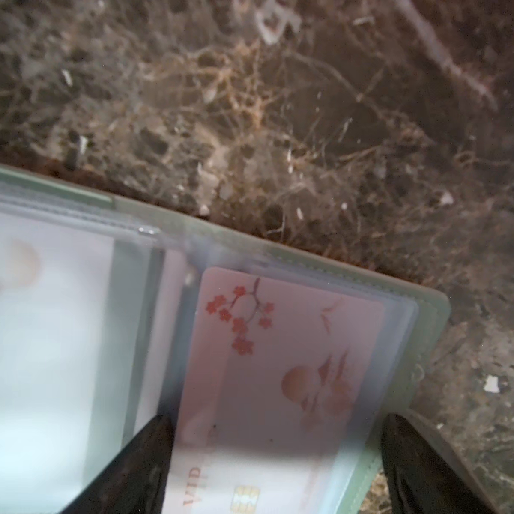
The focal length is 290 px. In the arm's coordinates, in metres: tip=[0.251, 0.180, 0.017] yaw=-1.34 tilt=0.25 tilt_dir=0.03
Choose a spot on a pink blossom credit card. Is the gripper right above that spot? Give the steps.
Pink blossom credit card: pixel (283, 343)
Where the gripper would land: (271, 421)
Offset right in the picture ≈ 0.003 m
Offset up in the picture ≈ 0.028 m
Picture right, in the arm's axes = (cos(yaw), sin(yaw)) = (cos(-1.34), sin(-1.34)) = (0.229, -0.973)
Picture up, in the arm's axes = (-sin(yaw), cos(yaw)) = (0.973, 0.229)
Move = offset right × picture right + offset up × picture up = 0.003 × (0.229, -0.973) + 0.028 × (0.973, 0.229) = (0.028, 0.003) m
Target = tip + move = (0.251, 0.180) + (0.028, 0.003) = (0.279, 0.183) m
Distance to move = √(0.028² + 0.003²) = 0.028 m
Lined up (within 0.02 m)? 0.028 ≥ 0.02, so no
